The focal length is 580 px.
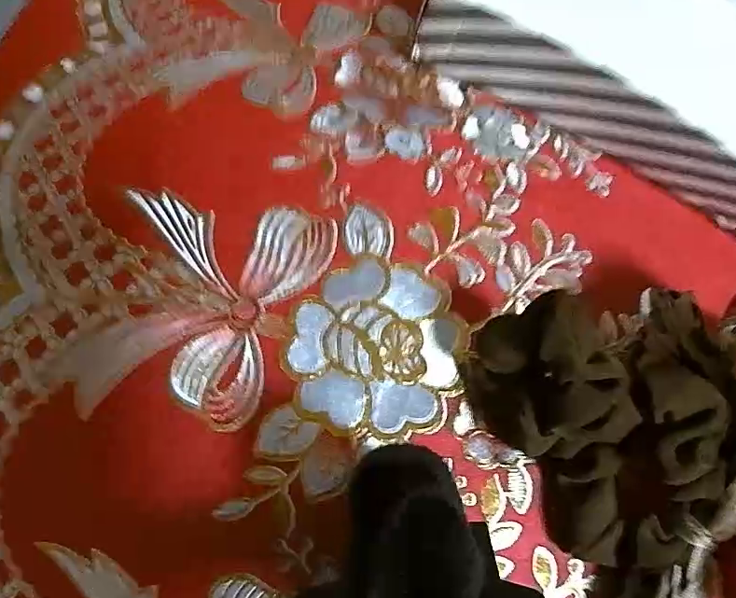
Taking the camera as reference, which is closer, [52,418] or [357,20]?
[52,418]

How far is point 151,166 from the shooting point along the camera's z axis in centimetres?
16.5

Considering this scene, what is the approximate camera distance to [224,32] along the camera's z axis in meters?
0.19

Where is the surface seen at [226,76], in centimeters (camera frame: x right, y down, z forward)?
(-4.9, -7.8, 18.4)

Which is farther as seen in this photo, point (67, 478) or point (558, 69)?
point (558, 69)

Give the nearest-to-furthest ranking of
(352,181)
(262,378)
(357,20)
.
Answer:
1. (262,378)
2. (352,181)
3. (357,20)

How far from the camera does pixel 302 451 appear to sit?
139 mm

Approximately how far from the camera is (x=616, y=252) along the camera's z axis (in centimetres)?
18.3

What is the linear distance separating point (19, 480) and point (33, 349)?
0.04 m

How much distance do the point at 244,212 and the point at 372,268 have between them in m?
0.04

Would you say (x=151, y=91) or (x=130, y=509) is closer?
(x=130, y=509)

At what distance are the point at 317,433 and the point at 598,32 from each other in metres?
0.22

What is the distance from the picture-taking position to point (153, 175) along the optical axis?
0.538 feet

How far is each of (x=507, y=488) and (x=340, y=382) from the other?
0.173ft

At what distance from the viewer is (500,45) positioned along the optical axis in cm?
17.6

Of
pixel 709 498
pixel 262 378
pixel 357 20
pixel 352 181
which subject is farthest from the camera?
pixel 357 20

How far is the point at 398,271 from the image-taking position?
0.16 m

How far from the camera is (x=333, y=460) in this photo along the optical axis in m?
0.14

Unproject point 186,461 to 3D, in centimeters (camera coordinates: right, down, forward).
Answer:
(-4.6, 3.9, 13.3)

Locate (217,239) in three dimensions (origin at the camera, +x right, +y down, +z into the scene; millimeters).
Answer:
(-42, -18, 159)

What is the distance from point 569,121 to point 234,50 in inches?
4.80

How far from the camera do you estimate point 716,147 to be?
0.17m

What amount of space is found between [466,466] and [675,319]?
7.0 cm
